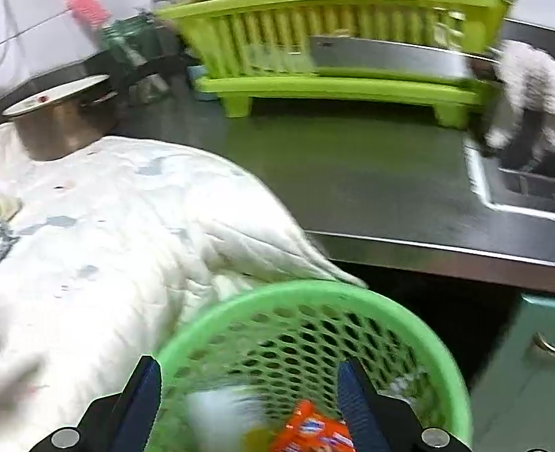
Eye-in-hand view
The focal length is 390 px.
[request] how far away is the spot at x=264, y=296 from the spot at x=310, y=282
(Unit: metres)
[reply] 0.046
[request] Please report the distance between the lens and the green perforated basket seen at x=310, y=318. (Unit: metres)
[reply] 0.374
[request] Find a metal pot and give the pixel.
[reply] x=60, y=124
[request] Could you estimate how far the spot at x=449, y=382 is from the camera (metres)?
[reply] 0.261
